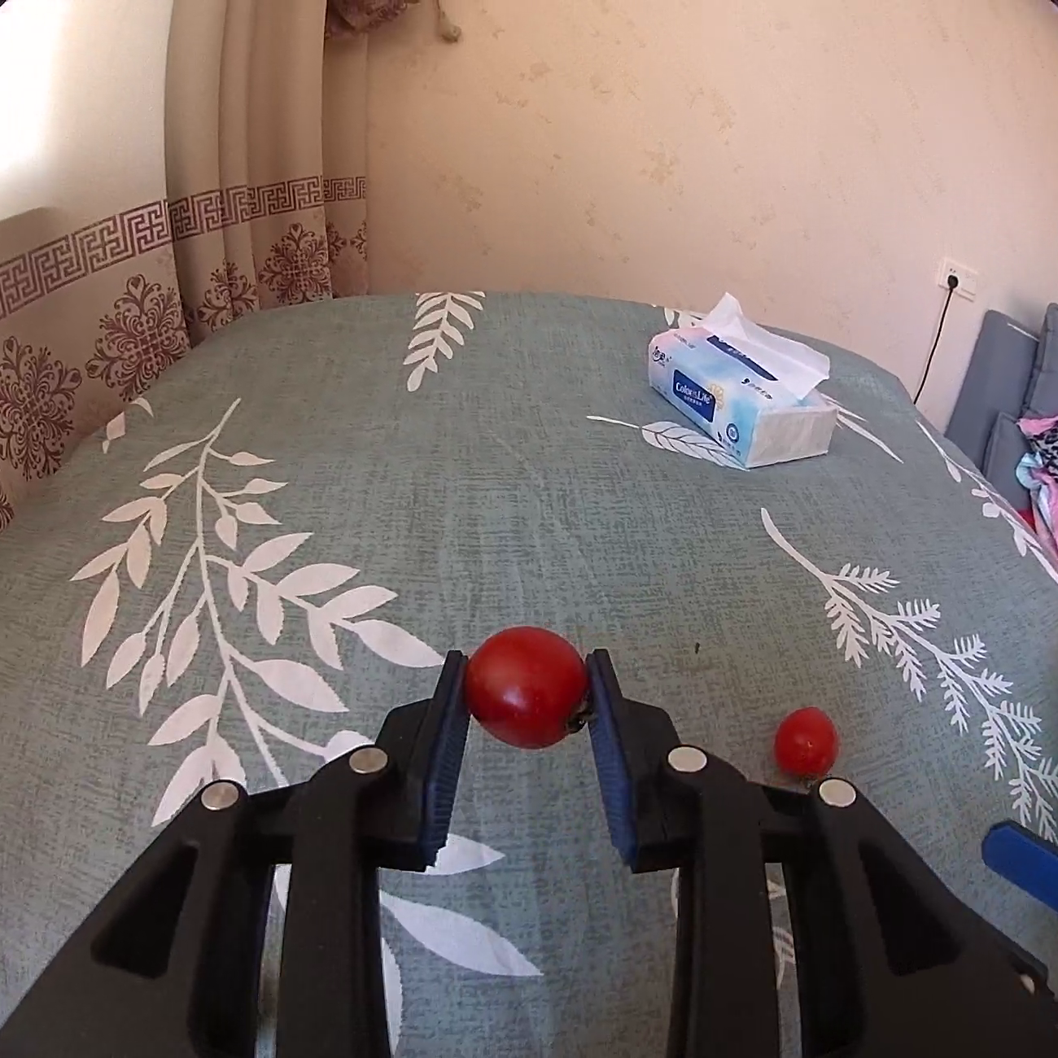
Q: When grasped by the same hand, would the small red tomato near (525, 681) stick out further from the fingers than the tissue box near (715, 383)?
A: no
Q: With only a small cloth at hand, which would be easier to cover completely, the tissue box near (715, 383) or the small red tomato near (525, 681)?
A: the small red tomato
